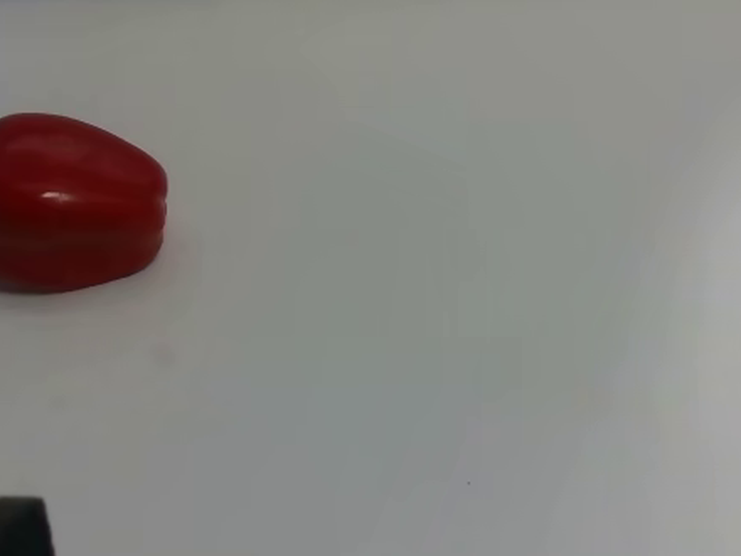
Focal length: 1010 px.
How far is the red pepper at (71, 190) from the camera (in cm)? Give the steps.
Actual size: about 8.1 cm
Opposite edges: (56, 292), (82, 122)
Size in the image = sqrt((82 - 56)^2 + (292 - 122)^2) = 172 px
Depth = focal length * actual size / size in the image = 1010 * 8.1 / 172 = 47.6 cm
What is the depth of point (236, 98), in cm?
60.0
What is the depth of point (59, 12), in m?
0.66
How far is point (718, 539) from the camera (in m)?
0.41
